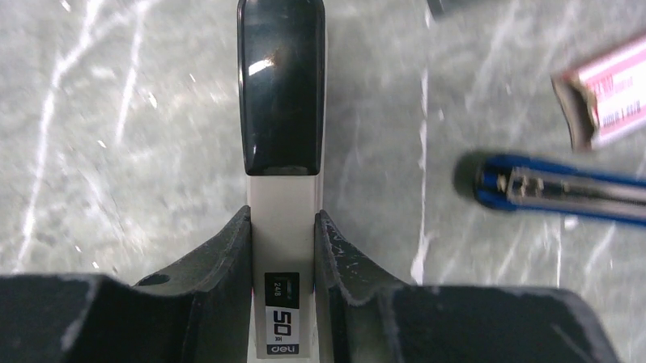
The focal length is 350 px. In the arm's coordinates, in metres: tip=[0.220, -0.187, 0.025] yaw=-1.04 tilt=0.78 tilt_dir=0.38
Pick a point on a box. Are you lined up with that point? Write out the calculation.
Box: pixel (599, 88)
Spot straight below the gripper: (287, 214)
Error right in the image ≈ 0.146 m
Error up in the image ≈ 0.057 m
Image right, in the arm's axes = (cos(yaw), sin(yaw)) = (cos(-1.04), sin(-1.04)) = (0.506, -0.862)
Image up, in the arm's axes = (-sin(yaw), cos(yaw)) = (0.862, 0.506)
Move = error right × image right + error up × image up = 0.146 × (0.506, -0.862) + 0.057 × (0.862, 0.506) = (0.123, -0.097) m
New position = tip + move = (0.220, -0.187) + (0.123, -0.097) = (0.343, -0.284) m
Length of the move = √(0.123² + (-0.097)²) = 0.157 m
Lined up (within 0.02 m)? 0.157 ≥ 0.02, so no
